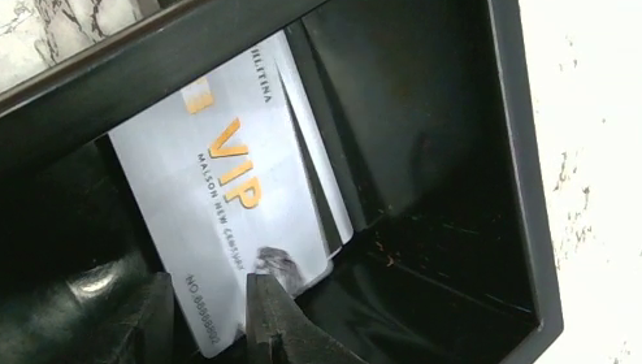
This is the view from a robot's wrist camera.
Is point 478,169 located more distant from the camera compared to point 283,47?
no
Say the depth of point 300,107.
16.9 centimeters
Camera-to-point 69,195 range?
14.1 centimeters
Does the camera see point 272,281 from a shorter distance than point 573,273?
yes
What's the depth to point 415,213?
16.8 centimeters
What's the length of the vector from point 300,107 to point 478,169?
5.6 centimeters
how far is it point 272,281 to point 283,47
6.8 centimeters
